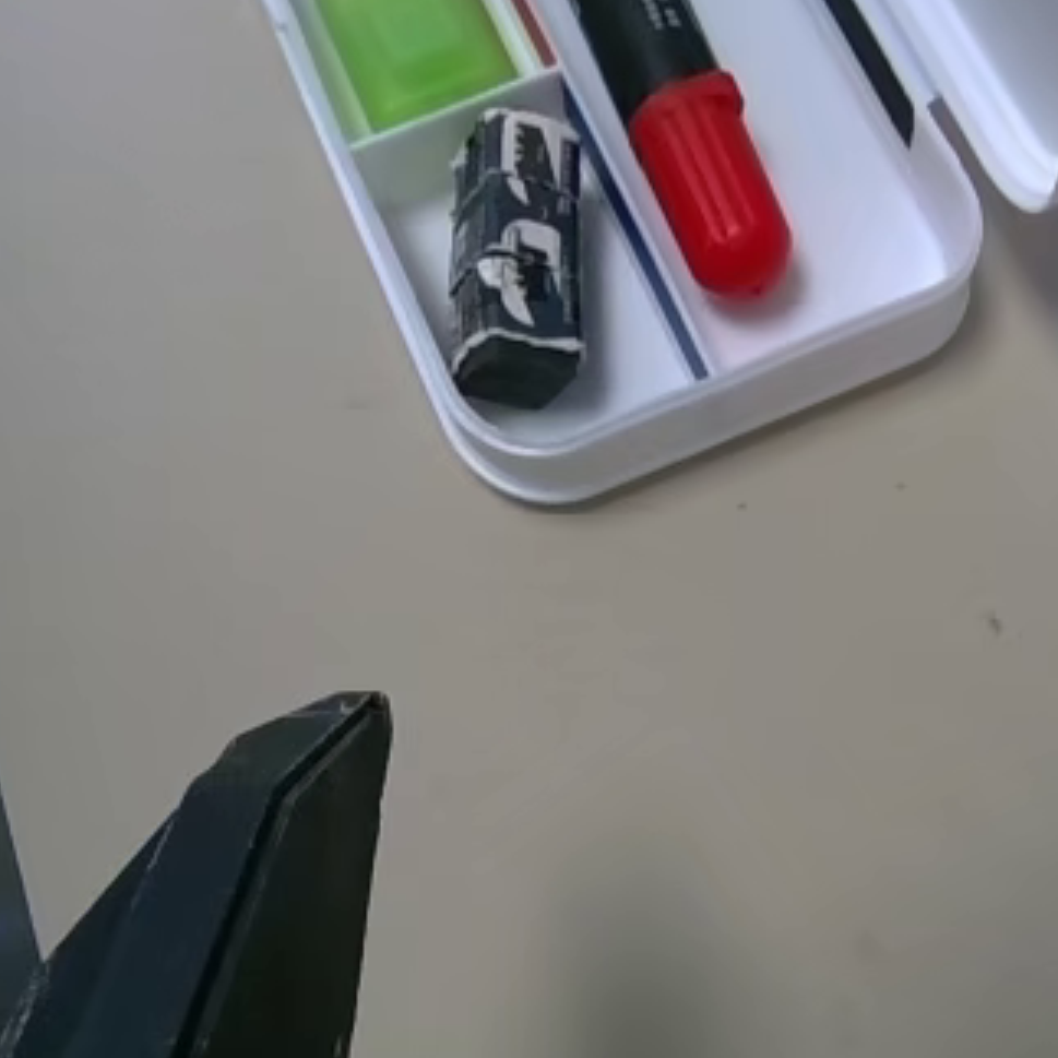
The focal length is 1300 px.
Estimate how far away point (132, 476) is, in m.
0.20
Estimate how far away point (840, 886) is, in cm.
17.8
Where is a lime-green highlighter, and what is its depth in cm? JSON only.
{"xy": [401, 8], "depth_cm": 20.7}
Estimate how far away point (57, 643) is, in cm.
19.3
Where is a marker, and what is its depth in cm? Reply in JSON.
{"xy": [669, 90], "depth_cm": 19.8}
